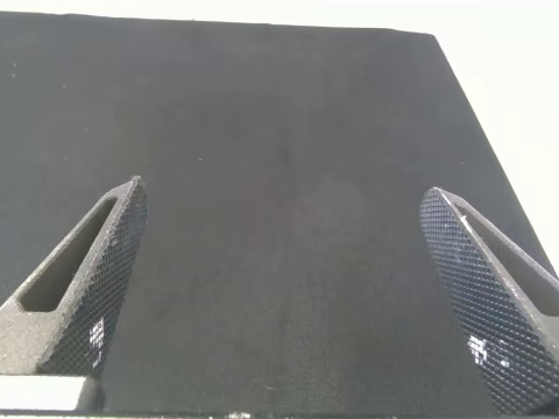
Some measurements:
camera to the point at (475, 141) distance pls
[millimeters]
469 millimeters
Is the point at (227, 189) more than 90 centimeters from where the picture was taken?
No
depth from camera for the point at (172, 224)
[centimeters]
35.6 centimeters
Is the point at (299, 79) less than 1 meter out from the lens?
Yes
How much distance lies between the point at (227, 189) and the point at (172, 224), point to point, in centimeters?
6.8 centimeters
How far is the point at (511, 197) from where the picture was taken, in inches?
16.2 inches
